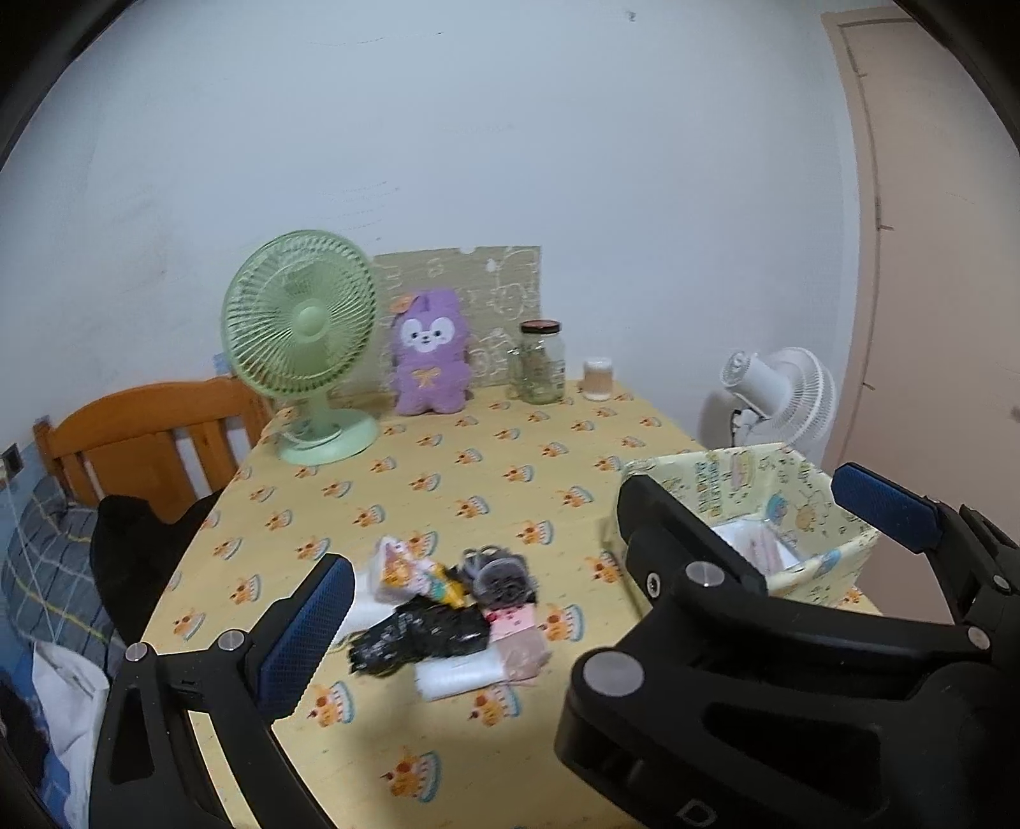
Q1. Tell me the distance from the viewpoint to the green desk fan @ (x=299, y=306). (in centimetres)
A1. 39.3 centimetres

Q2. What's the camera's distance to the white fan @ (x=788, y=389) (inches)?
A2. 27.8 inches

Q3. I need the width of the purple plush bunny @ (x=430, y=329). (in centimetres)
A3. 12.4 centimetres

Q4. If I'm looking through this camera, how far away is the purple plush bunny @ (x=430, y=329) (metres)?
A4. 0.637 metres

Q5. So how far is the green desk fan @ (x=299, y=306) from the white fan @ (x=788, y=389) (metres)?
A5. 0.914 metres

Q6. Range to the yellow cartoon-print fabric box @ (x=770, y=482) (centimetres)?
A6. 35.6 centimetres

